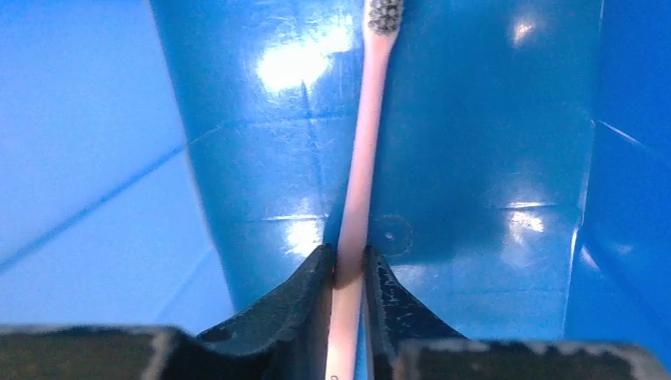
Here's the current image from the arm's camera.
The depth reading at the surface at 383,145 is 133 millimeters.
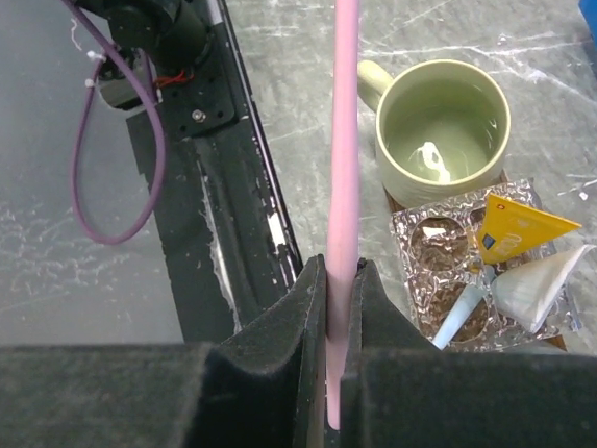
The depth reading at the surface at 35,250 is 496 millimeters.
